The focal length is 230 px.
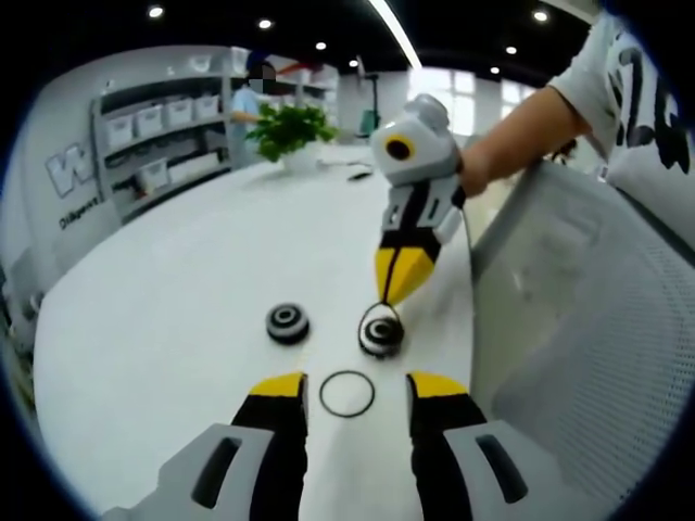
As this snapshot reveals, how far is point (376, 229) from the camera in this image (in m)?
0.403

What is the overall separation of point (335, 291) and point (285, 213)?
0.967 feet

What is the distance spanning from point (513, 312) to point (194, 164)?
2764 mm

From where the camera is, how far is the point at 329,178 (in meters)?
0.755

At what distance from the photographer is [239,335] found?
0.213 m

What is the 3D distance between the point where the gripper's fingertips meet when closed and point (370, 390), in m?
0.068

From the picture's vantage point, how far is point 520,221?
0.260m

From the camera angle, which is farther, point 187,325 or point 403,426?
point 187,325

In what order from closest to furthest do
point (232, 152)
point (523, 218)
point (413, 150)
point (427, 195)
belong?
1. point (413, 150)
2. point (427, 195)
3. point (523, 218)
4. point (232, 152)

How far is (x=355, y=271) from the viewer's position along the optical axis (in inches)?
11.89

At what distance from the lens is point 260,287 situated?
279 millimetres

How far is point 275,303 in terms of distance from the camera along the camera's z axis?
0.836 feet

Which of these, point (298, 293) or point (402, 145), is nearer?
point (402, 145)

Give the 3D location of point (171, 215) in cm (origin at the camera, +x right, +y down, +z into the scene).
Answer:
(-62.1, -17.3, 59.0)

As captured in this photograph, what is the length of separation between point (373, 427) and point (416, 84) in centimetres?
539.0

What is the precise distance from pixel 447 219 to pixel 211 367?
255mm

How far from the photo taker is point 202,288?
0.277m

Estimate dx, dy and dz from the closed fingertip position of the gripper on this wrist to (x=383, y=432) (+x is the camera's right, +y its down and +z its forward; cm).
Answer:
(1.8, 6.3, 2.1)

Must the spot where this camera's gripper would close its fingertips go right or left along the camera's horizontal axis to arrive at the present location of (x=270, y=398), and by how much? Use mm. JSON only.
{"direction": "left", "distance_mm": 37}

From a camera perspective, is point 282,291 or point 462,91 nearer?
point 282,291

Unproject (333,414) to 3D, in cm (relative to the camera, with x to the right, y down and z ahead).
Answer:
(-1.5, 11.3, 15.0)

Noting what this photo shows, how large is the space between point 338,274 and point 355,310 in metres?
0.071

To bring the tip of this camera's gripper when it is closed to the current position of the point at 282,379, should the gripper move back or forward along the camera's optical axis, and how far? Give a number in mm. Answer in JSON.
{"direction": "back", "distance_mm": 23}

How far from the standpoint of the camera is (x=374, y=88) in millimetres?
1664

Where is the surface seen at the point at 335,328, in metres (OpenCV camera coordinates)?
(-0.019, 0.062, 0.225)

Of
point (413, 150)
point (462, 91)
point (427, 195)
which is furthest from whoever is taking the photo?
point (462, 91)

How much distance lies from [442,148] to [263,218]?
15.98 inches
